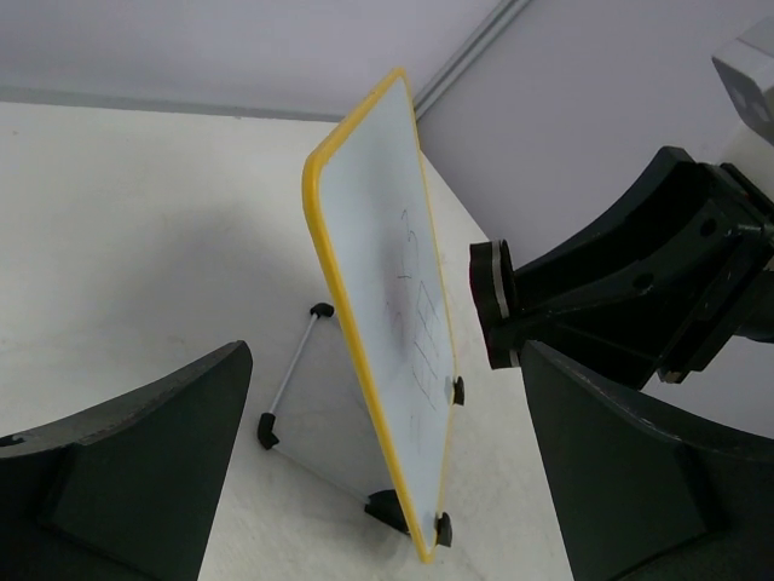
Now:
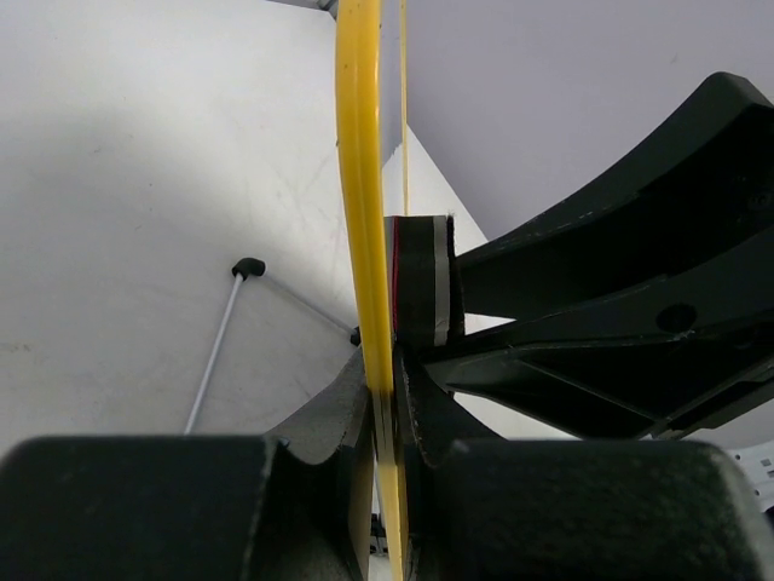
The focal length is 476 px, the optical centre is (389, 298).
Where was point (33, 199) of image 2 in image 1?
[191, 257]
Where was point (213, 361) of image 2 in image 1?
[292, 368]
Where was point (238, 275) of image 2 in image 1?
[314, 314]
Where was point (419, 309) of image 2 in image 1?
moved
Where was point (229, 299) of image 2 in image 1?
[306, 330]
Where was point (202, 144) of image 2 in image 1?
[295, 226]
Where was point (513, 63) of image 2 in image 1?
[554, 158]
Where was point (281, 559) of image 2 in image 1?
on the gripper
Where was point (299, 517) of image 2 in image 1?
on the gripper
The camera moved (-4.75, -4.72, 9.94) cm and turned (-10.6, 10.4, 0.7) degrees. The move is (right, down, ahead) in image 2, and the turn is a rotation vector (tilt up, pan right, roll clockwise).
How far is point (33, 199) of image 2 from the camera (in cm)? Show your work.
Same point in image 1: (191, 257)
Lens distortion: small
Without the rotation = (191, 257) rotated by (10.6, -10.4, -0.7) degrees = (69, 160)
Shift in y = 160 - 199 = -39 px
Pixels from centre = 160 - 298 = -138 px
Depth = (focal length * move down - pixels from centre * move ahead) / shift = (476 * (-4.72) - (-138) * 9.94) / (-39) = (-2246.72 - (-1371.72)) / (-39) = -875 / (-39) = 22.4 cm
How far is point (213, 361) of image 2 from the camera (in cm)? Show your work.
Same point in image 1: (292, 368)
Lens distortion: small
Without the rotation = (292, 368) rotated by (10.6, -10.4, -0.7) degrees = (199, 282)
Shift in y = 282 - 361 = -79 px
Pixels from centre = 282 - 298 = -16 px
Depth = (focal length * move down - pixels from centre * move ahead) / shift = (476 * (-4.72) - (-16) * 9.94) / (-79) = (-2246.72 - (-159.04)) / (-79) = -2087.68 / (-79) = 26.4 cm
